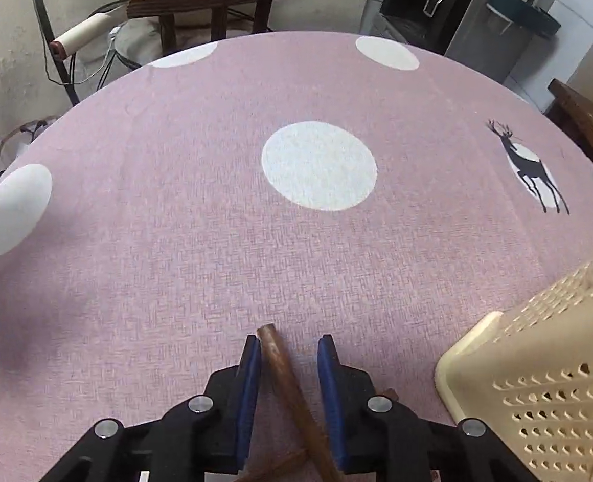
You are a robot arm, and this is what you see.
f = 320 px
Prompt: Say the depth of the spot at <527, 96>. In cm, please.
Response: 60.2cm

Prompt: Say the depth of the spot at <184, 452>. In cm, please.
Response: 5.7cm

Prompt: Say the depth of the spot at <450, 98>. In cm, please.
Response: 25.1cm

Prompt: Say the depth of the spot at <287, 292>. In cm, please.
Response: 14.1cm

Prompt: Say the depth of the spot at <473, 187>. In cm, please.
Response: 19.4cm

Prompt: Say the depth of the spot at <428, 232>. In cm, please.
Response: 16.8cm

Prompt: how far apart the spot at <473, 187> and the spot at <184, 452>
In cm, please.
Response: 22.1cm

